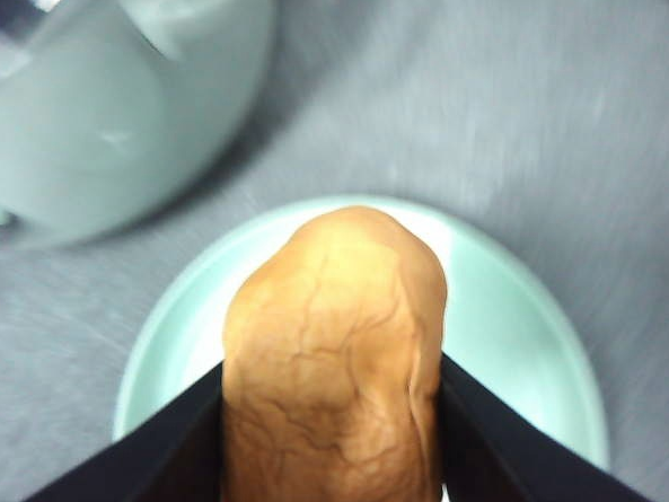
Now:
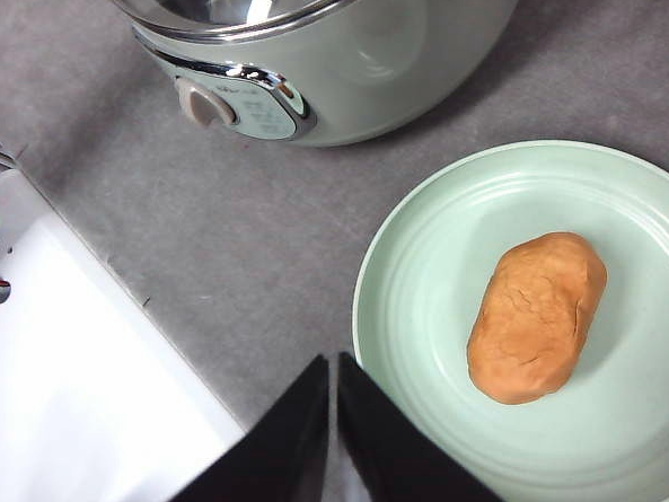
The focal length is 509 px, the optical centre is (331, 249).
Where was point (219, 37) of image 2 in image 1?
out of view
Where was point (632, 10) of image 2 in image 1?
[393, 47]
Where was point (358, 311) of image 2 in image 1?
hidden
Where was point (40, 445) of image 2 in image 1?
out of view
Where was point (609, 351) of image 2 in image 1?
hidden
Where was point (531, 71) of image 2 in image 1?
[301, 124]
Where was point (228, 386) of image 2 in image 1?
out of view
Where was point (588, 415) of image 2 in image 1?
out of view
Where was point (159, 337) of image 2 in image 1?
out of view
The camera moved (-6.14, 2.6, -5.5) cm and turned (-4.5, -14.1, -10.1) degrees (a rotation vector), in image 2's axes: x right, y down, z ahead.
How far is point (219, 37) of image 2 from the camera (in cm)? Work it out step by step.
Same point in image 1: out of view, so can't triangulate
Depth by eye ≈ 24.9 cm
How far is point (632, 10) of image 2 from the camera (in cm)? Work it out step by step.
Same point in image 1: (393, 47)
Lens distortion: small
Corrected for the turn = (393, 47) rotated by (4.5, 14.1, 10.1) degrees = (575, 10)
Shift in x = 575 - 632 = -57 px
Pixels from centre = 575 - 331 = 244 px
Depth = (focal length * move right - pixels from centre * move ahead) / shift = (509 * (-6.14) - 244 * (-5.5)) / (-57) = (-3125.26 - (-1342)) / (-57) = -1783.26 / (-57) = 31.3 cm
